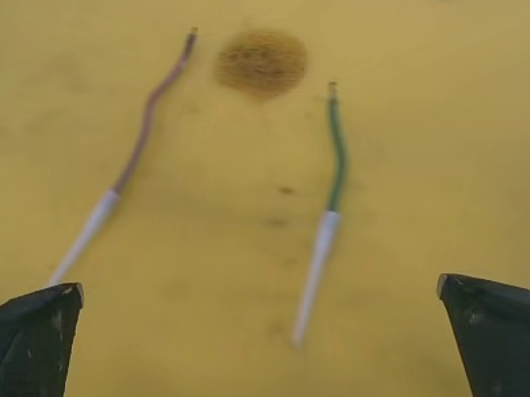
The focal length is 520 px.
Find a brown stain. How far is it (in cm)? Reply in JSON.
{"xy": [262, 63], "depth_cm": 21.8}
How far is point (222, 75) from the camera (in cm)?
21.5
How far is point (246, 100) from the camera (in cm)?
20.8
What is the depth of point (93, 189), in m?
0.189
